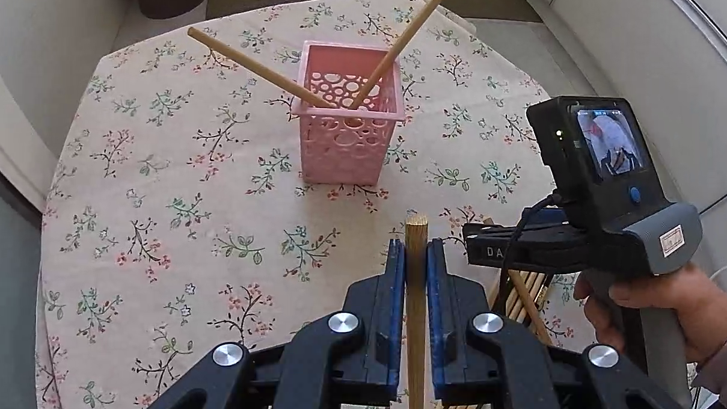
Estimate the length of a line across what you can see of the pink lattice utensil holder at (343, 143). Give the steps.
Real size ≈ 11.6 cm
Opposite edges: (344, 182), (352, 44)
Size in the image = √((352 − 344)² + (182 − 44)²) = 138 px
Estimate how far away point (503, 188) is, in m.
0.369
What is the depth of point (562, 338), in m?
0.292
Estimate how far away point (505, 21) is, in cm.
104.9
